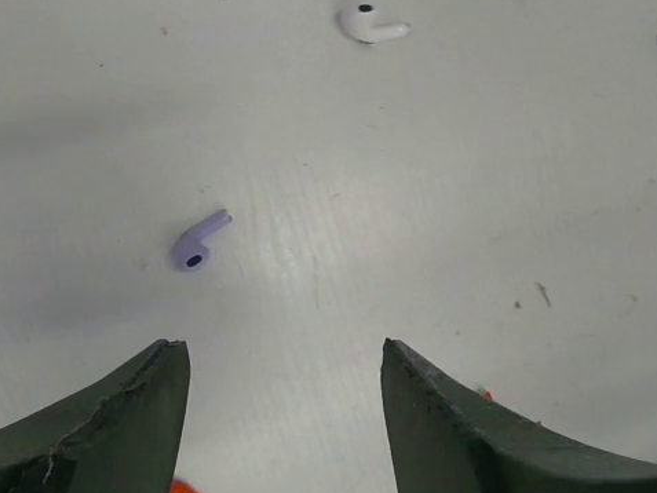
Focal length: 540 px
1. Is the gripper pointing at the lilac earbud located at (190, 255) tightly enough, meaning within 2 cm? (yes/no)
no
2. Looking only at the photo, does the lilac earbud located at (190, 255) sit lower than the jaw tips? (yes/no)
no
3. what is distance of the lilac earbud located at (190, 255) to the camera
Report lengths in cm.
23.2 cm
